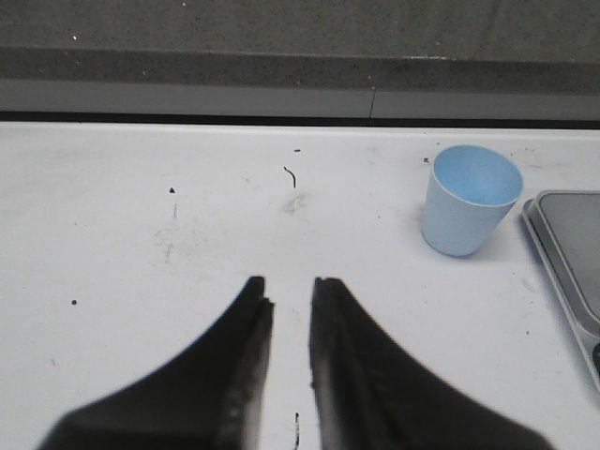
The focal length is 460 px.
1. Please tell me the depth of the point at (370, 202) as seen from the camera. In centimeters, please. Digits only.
47.6
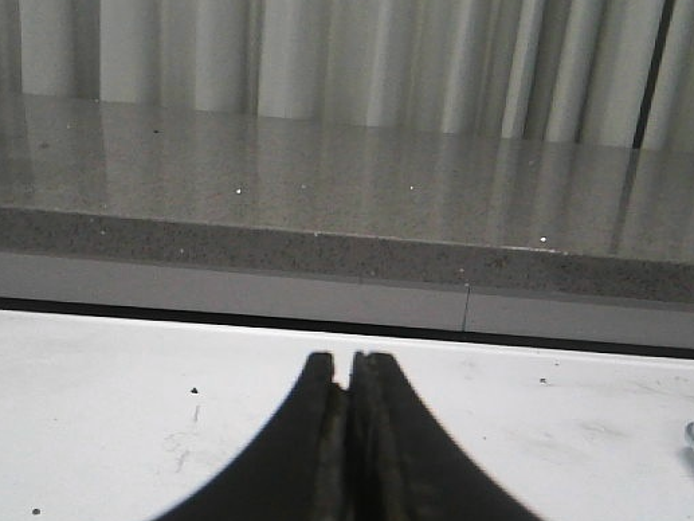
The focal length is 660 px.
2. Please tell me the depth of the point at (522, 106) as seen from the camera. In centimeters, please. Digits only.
114.6
